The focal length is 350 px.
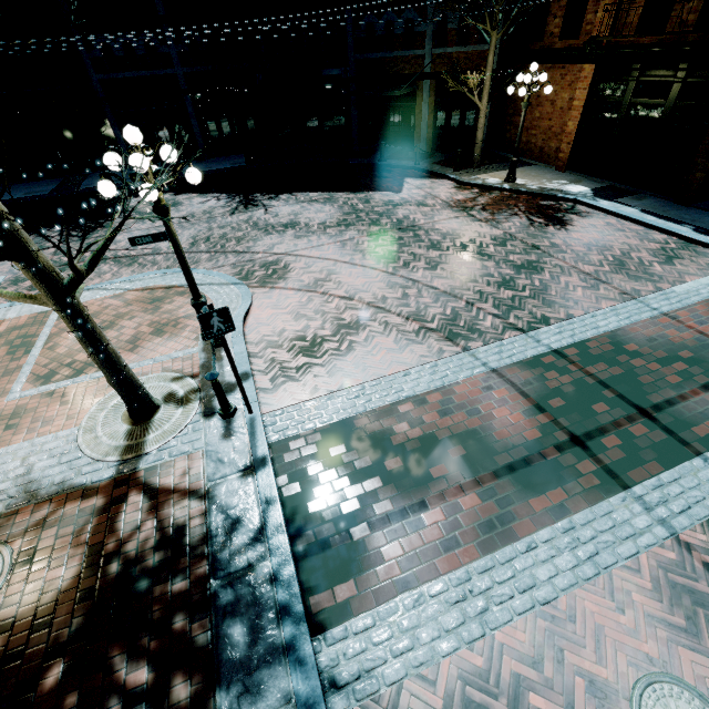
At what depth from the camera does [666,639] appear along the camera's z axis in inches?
133

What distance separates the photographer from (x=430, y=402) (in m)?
5.81

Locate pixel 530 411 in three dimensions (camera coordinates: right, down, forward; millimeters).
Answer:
(2751, 894, 5555)

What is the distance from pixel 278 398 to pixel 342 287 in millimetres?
3826

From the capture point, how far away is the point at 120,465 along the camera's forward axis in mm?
5082

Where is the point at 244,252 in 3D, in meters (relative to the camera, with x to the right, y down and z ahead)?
(-3.41, -3.17, 10.95)

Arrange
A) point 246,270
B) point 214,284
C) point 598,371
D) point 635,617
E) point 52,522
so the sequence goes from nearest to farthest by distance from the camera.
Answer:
point 635,617 → point 52,522 → point 598,371 → point 214,284 → point 246,270

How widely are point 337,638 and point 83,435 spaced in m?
4.78

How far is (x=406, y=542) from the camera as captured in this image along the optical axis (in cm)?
419

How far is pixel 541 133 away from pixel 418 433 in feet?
54.0

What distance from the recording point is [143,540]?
4285 millimetres

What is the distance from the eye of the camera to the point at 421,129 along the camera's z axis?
18.7 m

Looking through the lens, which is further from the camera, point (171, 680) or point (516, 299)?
point (516, 299)

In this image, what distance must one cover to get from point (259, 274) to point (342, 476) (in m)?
6.66

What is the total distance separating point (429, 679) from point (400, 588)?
0.75 meters

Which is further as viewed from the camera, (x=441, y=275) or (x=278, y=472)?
(x=441, y=275)

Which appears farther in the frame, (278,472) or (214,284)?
(214,284)

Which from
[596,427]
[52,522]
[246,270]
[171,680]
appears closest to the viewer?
[171,680]

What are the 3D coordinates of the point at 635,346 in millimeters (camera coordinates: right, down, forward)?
(5199, -154, 6562)

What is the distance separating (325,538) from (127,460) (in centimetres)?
314

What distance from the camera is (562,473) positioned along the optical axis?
4.73 m

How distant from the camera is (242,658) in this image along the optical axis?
3.36 meters

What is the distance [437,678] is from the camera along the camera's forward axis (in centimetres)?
328
